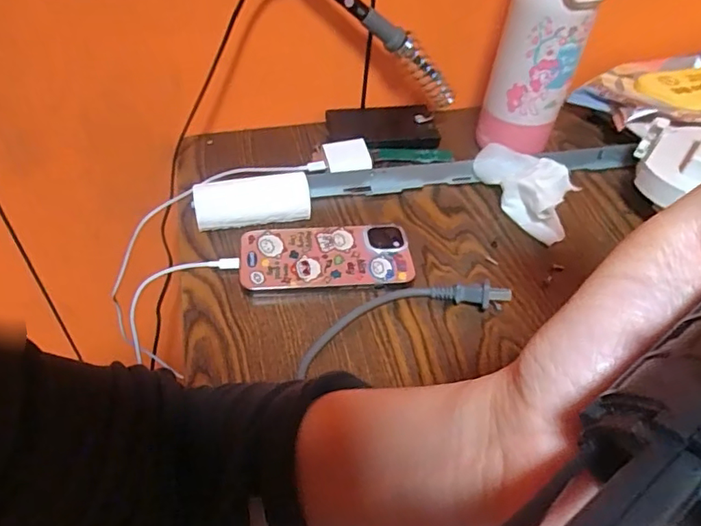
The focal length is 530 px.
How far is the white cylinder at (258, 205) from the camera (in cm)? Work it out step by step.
Edge pixels: (193, 207), (310, 196)
Real size across the line of sight: about 11.1 cm
Size in the image = sqrt((310 - 193)^2 + (207 - 196)^2) = 118 px
Distance from the camera = focal length * real size / size in the image = 530 * 11.1 / 118 = 49.9 cm
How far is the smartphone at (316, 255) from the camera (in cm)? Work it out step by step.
Edge pixels: (238, 264), (411, 254)
Real size across the line of sight: about 14.9 cm
Size in the image = sqrt((411 - 238)^2 + (264 - 254)^2) = 173 px
Distance from the camera = focal length * real size / size in the image = 530 * 14.9 / 173 = 45.6 cm
